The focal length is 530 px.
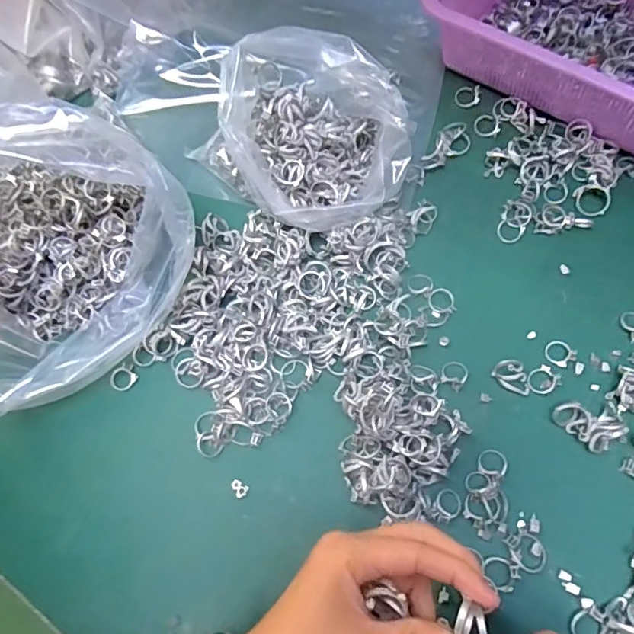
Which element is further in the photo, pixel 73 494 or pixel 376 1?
pixel 376 1

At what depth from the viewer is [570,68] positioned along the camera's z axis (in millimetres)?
487

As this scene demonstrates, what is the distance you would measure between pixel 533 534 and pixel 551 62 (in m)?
0.409

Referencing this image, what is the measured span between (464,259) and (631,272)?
0.430 feet

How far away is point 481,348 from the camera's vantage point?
412mm

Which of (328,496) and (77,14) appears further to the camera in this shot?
(77,14)

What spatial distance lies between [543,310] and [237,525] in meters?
0.285

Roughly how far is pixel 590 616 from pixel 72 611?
1.084 feet

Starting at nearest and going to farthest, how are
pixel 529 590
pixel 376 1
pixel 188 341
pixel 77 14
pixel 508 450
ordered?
pixel 529 590
pixel 508 450
pixel 188 341
pixel 77 14
pixel 376 1

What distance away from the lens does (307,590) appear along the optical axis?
0.811 ft

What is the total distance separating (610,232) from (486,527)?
0.264 m

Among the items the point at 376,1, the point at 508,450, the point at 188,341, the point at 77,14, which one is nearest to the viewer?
the point at 508,450

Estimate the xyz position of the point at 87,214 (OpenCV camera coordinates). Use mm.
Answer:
(-176, -79, 411)

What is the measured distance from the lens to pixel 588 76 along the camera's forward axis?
0.479m

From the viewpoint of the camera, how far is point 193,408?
404 mm

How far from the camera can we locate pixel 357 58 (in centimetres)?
41.2

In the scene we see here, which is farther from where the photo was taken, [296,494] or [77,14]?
[77,14]

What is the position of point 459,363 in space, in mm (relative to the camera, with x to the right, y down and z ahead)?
(109, 35, 407)

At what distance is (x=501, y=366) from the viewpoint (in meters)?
0.396

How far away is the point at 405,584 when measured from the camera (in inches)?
10.77

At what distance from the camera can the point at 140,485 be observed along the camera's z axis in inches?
15.27

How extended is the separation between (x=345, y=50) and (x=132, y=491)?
14.42 inches

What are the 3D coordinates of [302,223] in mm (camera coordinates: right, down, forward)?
(-11, -73, 421)
